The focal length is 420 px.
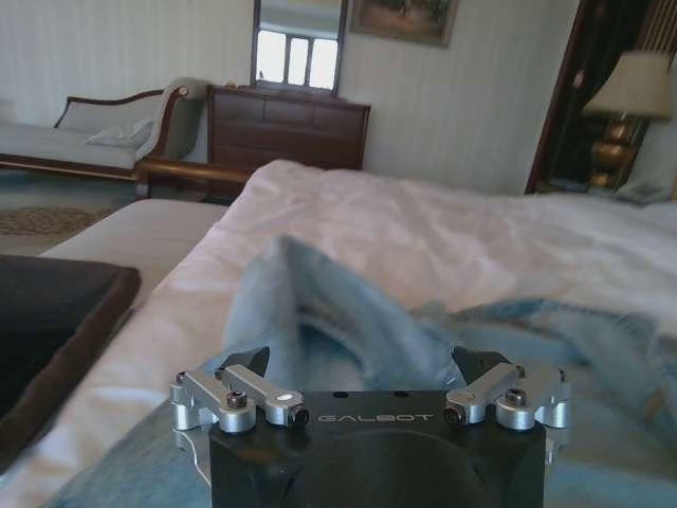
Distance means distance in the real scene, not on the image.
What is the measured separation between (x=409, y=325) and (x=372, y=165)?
332.3 cm

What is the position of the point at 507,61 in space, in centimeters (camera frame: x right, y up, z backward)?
(137.2, 161.5, -339.3)

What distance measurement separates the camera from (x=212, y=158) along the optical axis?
121.56 inches

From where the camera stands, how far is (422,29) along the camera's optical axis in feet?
10.74

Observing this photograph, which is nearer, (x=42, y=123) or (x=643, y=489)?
(x=643, y=489)

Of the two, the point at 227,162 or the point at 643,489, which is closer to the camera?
the point at 643,489

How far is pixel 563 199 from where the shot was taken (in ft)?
5.23

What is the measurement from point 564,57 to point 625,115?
4.357 feet

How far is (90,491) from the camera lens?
0.809 ft

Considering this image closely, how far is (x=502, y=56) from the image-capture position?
3.38 meters

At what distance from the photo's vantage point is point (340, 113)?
119.49 inches

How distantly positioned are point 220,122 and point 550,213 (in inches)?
92.11

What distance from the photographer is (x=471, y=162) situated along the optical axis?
12.042ft

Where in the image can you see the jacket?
(316, 308)

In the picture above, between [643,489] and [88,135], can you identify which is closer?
[643,489]

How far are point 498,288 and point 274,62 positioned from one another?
10.078ft

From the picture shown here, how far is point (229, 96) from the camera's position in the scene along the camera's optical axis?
2938 mm

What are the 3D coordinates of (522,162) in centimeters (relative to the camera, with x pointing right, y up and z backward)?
(162.0, 86.0, -369.3)
